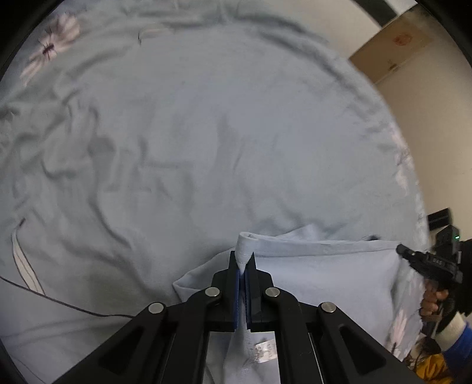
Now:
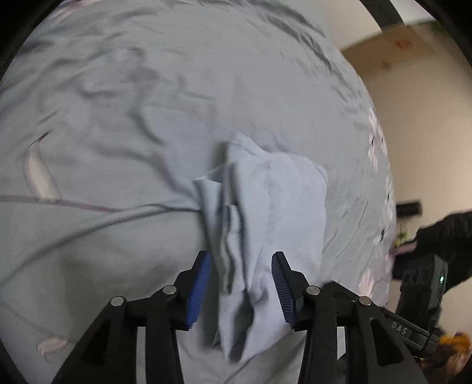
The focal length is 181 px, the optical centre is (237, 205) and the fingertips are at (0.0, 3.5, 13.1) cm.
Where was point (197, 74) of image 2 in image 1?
[165, 130]
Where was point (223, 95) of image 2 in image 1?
[202, 155]
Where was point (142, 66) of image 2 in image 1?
[97, 134]
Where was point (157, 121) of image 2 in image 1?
[116, 211]
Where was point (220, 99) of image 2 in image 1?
[198, 163]
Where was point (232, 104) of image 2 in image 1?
[215, 167]
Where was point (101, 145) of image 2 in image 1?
[68, 240]
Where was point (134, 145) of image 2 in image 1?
[98, 244]
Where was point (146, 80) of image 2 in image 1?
[102, 153]
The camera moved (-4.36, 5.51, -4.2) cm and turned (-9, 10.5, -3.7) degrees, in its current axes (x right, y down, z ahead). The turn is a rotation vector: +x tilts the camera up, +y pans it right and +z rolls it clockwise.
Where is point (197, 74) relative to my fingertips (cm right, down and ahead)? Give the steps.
Same point in image 1: (165, 130)
Lens distortion: significant, but it mostly cancels in the depth
Corrected for the turn = (165, 130) rotated by (9, -10.5, 3.7) degrees = (121, 77)
Shift in x = 121 - 197 = -76 px
Pixels from centre = 121 - 237 = -116 px
Depth = (focal length * move right - pixels from centre * move ahead) / shift = (181 * (-4.36) - (-116) * (-4.2)) / (-76) = (-789.16 - 487.2) / (-76) = -1276.36 / (-76) = 16.8 cm
Right of the camera: about -4.7 cm
Down from the camera: about -15.4 cm
From the fingertips = (right, down, depth) - fingertips = (-4.7, -15.4, 16.8) - (0.0, 3.5, 13.1) = (-4.7, -18.9, 3.7) cm
Would the fingertips close on that exact spot? no
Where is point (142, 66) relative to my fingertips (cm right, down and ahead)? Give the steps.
Same point in image 1: (97, 134)
Lens distortion: too large to triangulate
Depth by eye: about 12.9 cm
Right of the camera: about -10.1 cm
Down from the camera: about -14.8 cm
From the fingertips = (right, down, depth) - fingertips = (-10.1, -14.8, 12.9) - (0.0, 3.5, 13.1) = (-10.1, -18.3, -0.2) cm
Would the fingertips close on that exact spot? no
